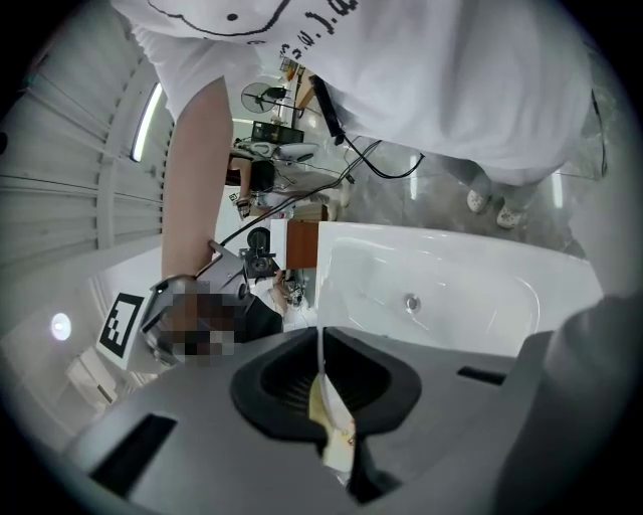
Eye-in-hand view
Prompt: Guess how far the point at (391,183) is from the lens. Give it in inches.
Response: 46.8 in.

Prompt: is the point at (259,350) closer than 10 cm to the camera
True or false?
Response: True.

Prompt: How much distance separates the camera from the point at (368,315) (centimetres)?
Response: 45.4 cm.

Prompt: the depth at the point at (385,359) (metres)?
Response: 0.060 m.

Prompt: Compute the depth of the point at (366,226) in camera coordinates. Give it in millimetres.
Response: 433 mm.

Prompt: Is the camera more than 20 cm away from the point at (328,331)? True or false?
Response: False.

